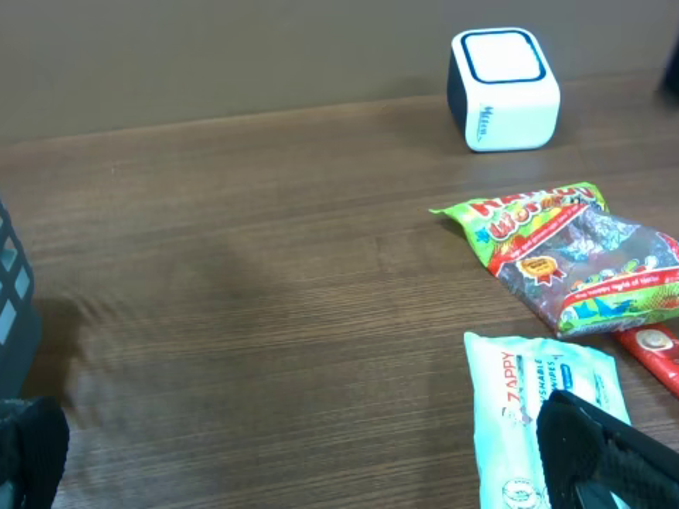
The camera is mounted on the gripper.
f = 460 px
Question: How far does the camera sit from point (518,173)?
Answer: 44.8 centimeters

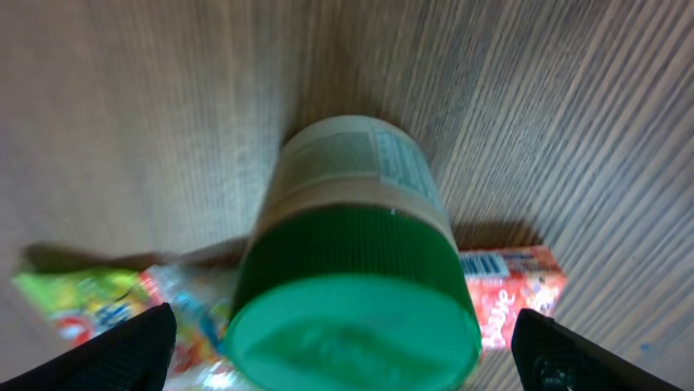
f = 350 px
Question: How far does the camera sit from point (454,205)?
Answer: 16.5 centimeters

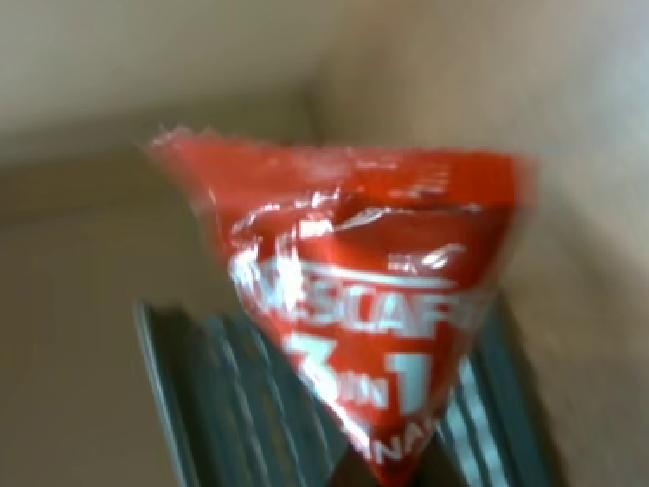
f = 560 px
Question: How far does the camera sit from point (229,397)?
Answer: 39.4 centimeters

